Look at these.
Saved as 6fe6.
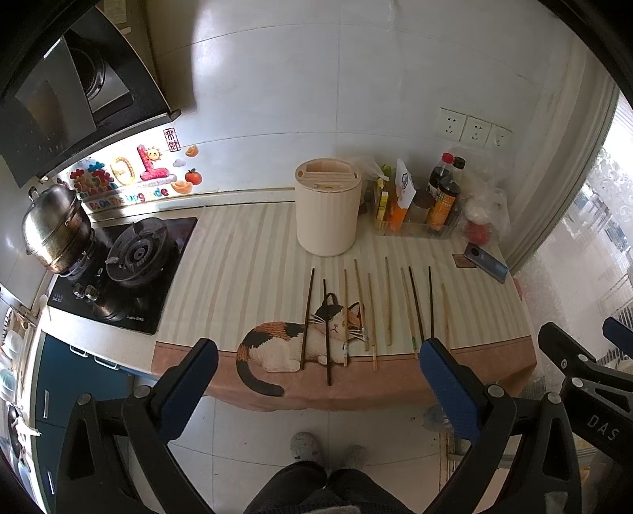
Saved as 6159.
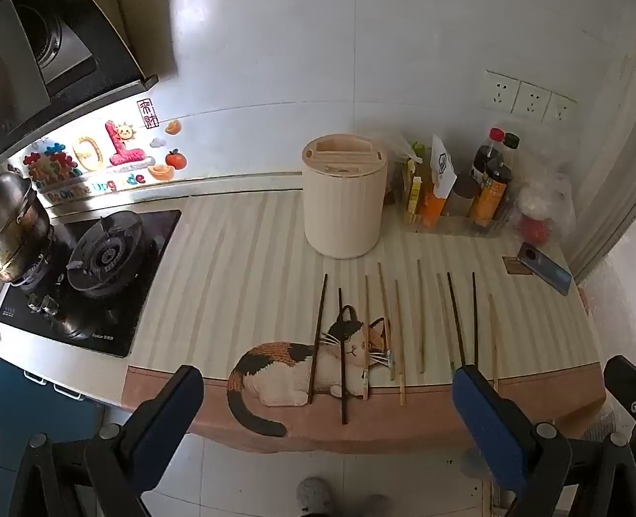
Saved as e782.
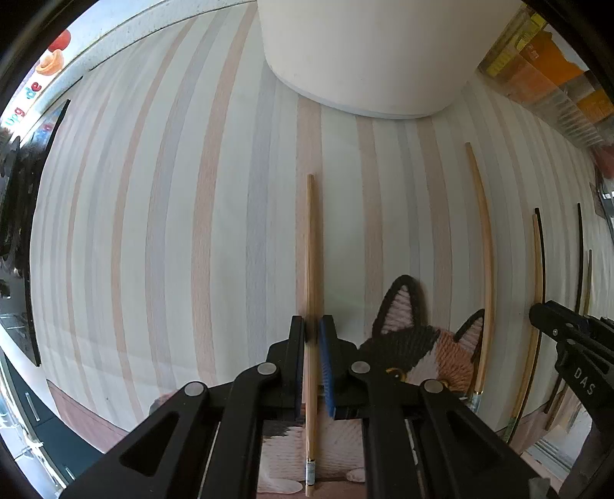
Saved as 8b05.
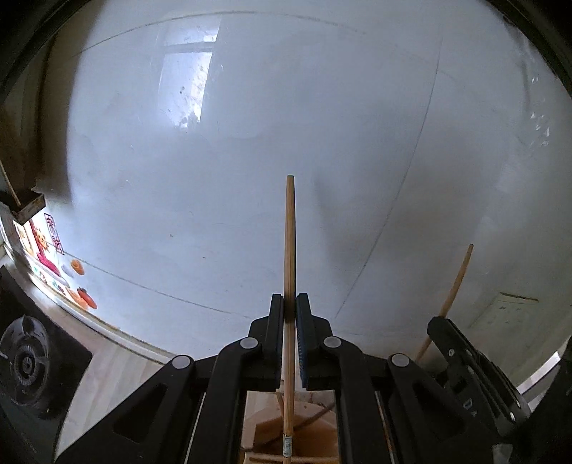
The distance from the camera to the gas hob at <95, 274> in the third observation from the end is 0.55 m.
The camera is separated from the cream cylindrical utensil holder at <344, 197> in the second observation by 0.46 m.
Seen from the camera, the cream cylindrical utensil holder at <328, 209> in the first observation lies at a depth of 0.48 m.
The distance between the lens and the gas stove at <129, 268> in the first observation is 0.54 m.
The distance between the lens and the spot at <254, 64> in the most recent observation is 0.11 m.
